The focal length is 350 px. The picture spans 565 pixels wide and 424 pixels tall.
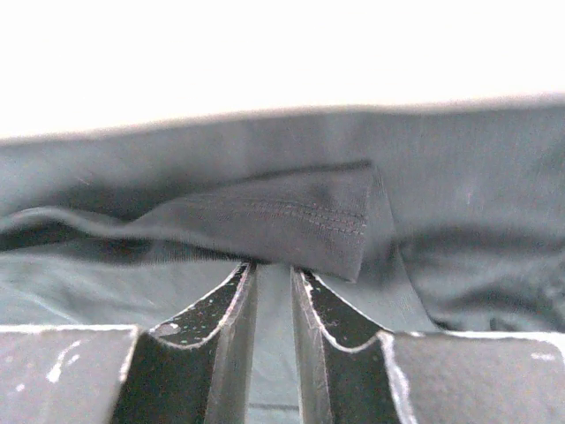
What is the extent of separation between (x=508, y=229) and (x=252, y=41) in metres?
0.124

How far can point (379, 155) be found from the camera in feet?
0.438

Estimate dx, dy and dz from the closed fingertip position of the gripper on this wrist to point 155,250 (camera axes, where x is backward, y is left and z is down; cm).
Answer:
(-1.5, 5.6, -0.3)

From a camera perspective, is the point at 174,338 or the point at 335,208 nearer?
the point at 174,338

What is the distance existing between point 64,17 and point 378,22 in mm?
110

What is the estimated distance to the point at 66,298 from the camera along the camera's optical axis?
0.590ft

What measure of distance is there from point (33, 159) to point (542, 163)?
20.6 centimetres

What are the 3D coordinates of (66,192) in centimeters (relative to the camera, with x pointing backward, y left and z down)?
(-15.5, 9.7, -1.0)

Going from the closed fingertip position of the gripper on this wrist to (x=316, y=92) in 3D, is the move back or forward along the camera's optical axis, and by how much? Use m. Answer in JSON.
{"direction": "back", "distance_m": 0.022}

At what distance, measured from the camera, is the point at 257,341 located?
0.191 m

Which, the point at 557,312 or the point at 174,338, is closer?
the point at 174,338

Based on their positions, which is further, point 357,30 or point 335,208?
point 335,208

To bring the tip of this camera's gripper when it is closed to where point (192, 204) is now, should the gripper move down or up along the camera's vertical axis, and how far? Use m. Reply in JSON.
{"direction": "up", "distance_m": 0.025}

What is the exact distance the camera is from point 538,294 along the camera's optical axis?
153 millimetres

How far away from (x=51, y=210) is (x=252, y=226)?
9.4cm

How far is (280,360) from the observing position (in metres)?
0.197

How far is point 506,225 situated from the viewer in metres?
0.140

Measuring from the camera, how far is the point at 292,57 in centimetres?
12.2

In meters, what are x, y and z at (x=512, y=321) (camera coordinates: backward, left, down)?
(-0.160, -0.108, 0.050)

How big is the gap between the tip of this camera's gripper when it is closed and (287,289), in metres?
0.028

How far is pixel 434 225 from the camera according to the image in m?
0.144

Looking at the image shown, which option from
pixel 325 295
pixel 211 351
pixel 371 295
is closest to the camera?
pixel 211 351

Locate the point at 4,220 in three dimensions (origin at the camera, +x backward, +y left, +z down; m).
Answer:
(-0.162, 0.132, 0.003)

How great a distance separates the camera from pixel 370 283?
6.26 inches

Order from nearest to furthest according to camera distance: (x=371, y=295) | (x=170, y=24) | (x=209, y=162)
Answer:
(x=170, y=24) → (x=209, y=162) → (x=371, y=295)

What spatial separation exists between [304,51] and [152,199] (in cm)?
8.8
